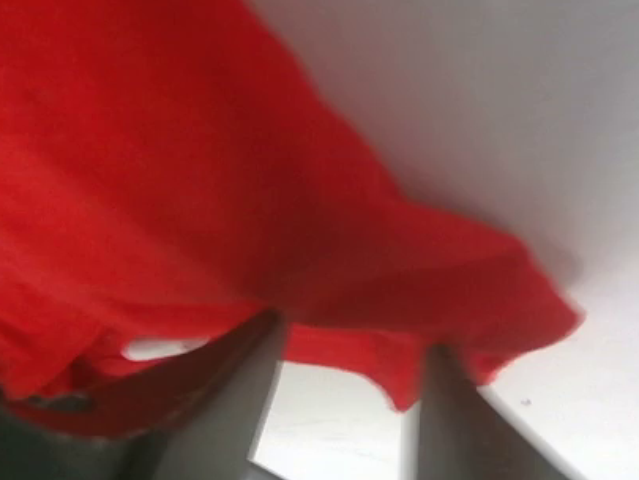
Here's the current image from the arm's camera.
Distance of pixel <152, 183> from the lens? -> 12.8 centimeters
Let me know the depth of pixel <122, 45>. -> 10.5 centimeters
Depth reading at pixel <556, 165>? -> 11.8 centimeters
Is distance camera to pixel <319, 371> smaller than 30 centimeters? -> yes
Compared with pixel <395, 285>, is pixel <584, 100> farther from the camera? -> no
